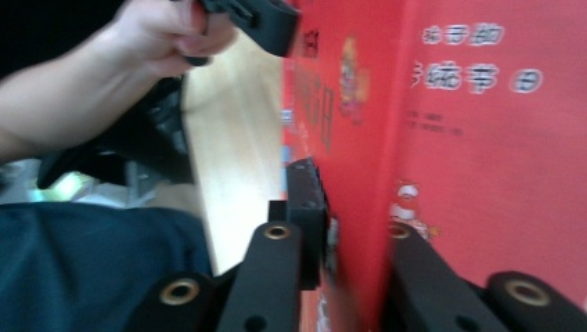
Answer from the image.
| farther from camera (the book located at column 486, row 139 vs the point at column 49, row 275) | The point at column 49, row 275 |
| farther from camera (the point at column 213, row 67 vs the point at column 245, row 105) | The point at column 213, row 67 |
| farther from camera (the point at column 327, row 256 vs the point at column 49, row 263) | The point at column 49, row 263 |
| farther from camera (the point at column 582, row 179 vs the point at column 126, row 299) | The point at column 126, row 299 |
